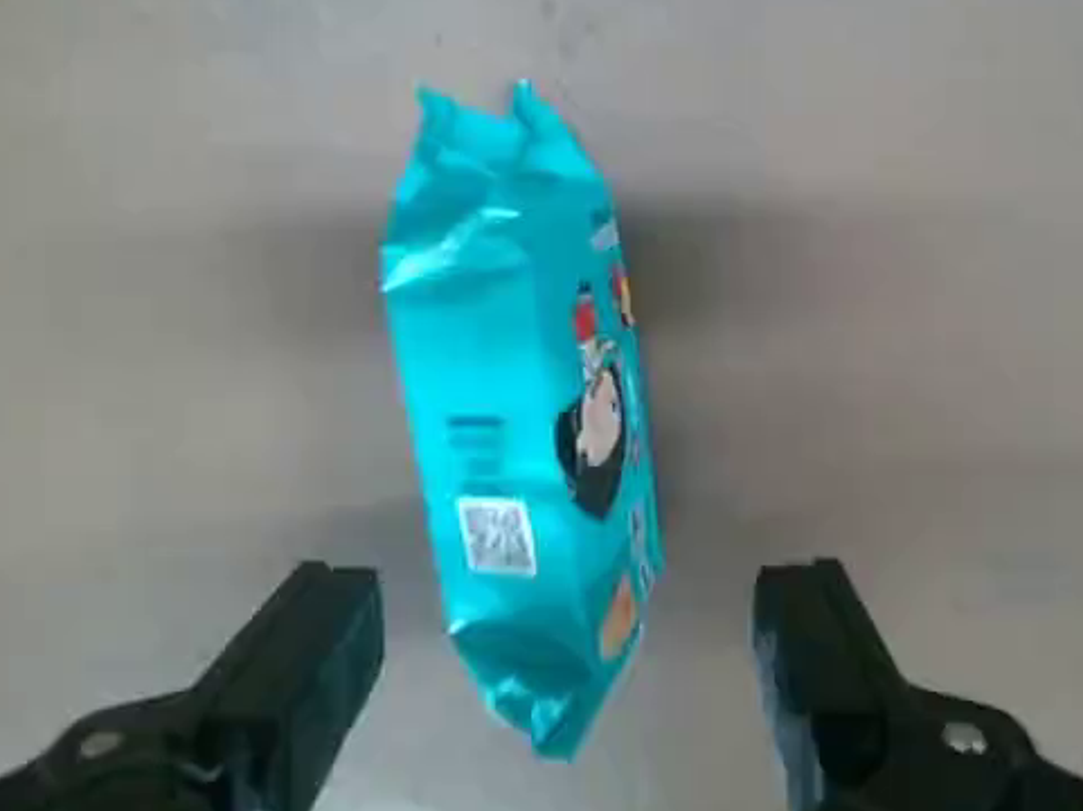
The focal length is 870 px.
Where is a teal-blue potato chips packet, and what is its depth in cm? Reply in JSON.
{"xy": [521, 433], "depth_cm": 15.9}
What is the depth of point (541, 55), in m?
0.189
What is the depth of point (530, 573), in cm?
16.5
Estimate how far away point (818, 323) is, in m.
0.207
